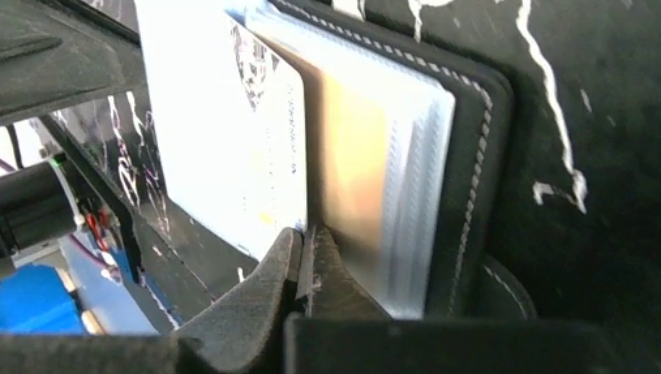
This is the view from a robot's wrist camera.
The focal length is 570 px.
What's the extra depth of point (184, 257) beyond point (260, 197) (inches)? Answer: 5.4
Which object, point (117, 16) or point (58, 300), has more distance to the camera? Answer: point (58, 300)
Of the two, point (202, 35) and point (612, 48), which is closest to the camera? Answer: point (612, 48)
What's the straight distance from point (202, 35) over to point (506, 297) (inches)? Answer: 4.5
